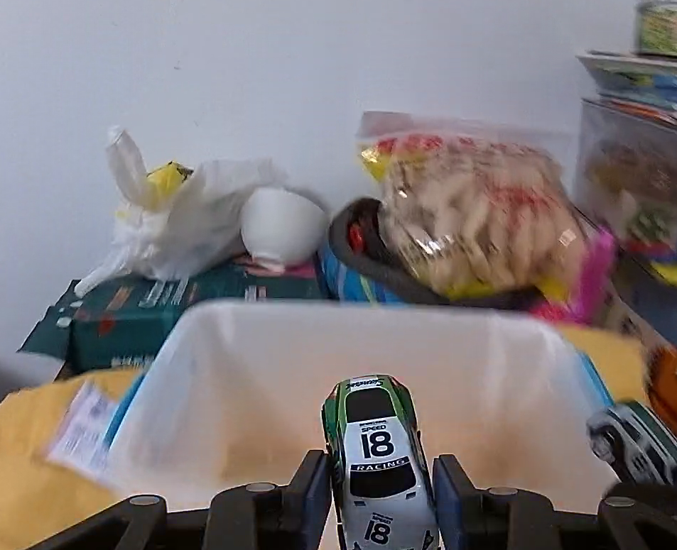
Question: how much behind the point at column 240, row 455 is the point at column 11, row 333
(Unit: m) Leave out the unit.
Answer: 0.286

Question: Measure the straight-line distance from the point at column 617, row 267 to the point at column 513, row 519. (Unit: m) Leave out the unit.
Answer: 0.655

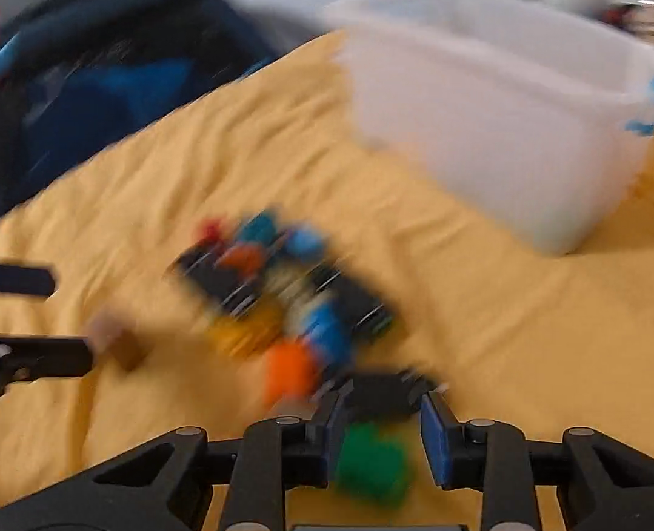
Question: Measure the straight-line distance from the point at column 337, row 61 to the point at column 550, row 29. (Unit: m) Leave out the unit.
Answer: 0.273

